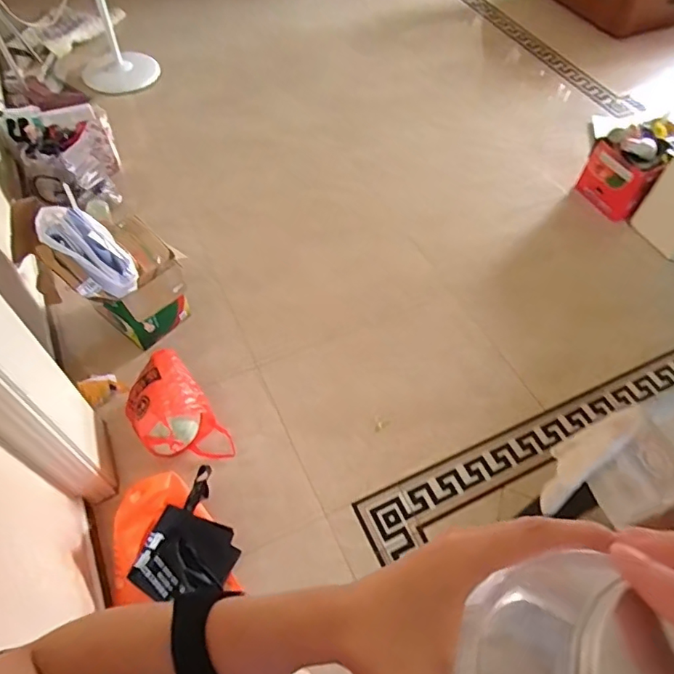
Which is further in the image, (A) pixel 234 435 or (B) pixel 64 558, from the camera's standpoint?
(A) pixel 234 435

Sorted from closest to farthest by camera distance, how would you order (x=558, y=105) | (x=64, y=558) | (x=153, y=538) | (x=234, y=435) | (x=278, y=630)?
1. (x=278, y=630)
2. (x=64, y=558)
3. (x=153, y=538)
4. (x=234, y=435)
5. (x=558, y=105)

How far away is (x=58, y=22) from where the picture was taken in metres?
2.138

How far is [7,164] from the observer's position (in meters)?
1.699

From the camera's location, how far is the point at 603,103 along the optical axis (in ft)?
8.053

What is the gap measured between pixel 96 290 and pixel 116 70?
1445 millimetres

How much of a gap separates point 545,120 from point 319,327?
1.515 meters

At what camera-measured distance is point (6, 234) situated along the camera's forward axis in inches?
53.73

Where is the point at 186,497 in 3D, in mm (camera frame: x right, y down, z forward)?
(-386, 411, 1308)

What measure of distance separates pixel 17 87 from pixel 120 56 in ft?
1.576

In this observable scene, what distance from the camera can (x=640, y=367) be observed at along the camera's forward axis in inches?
64.54

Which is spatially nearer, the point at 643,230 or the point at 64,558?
the point at 64,558

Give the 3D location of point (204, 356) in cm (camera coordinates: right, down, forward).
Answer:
(-42.7, 6.4, 164.2)

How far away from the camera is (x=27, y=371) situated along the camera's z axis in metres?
1.142

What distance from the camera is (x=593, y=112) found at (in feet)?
7.864

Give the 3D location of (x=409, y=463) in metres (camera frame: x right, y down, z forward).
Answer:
(0.211, 0.368, 1.488)

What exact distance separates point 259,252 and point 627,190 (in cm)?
141.6

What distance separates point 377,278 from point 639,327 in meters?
0.907

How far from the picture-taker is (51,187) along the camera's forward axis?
5.581ft

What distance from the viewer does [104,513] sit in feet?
4.516

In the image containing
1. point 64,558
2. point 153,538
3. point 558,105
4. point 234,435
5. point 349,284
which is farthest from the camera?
point 558,105

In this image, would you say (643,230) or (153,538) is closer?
(153,538)

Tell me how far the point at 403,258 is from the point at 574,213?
27.50 inches
